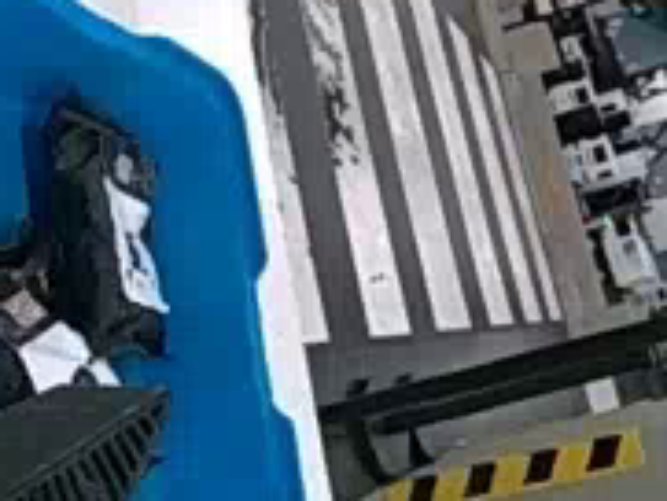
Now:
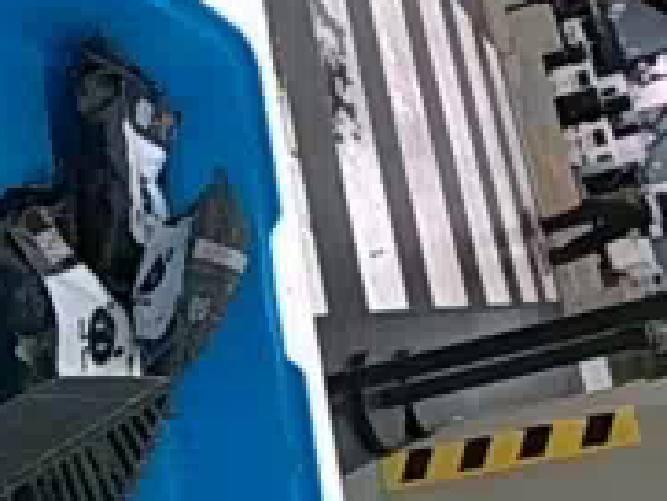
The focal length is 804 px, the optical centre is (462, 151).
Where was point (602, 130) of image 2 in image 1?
[602, 147]
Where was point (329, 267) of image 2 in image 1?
[329, 295]
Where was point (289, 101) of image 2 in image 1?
[286, 127]
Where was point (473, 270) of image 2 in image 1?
[475, 291]
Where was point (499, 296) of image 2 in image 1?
[502, 316]
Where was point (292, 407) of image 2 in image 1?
[280, 449]
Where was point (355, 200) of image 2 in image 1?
[354, 225]
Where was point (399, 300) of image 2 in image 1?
[401, 324]
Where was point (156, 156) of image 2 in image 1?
[139, 211]
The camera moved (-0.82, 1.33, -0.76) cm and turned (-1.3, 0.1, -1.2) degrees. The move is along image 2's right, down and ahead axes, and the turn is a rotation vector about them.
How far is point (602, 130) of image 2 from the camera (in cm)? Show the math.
In image 1: (602, 147)
Lens distortion: small
With the camera's turn undone = (602, 147) rotated by (1.3, -0.1, 1.2) degrees = (601, 132)
Shift in y = 132 − 130 = 2 px, too small to triangulate
Depth by eye ≈ 973.1 cm
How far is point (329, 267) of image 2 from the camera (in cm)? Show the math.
In image 1: (329, 295)
Lens distortion: small
With the camera's turn undone = (329, 295) rotated by (1.3, -0.1, 1.2) degrees = (325, 273)
Shift in y = 273 − 267 = 6 px, too small to triangulate
Depth by eye ≈ 255.0 cm
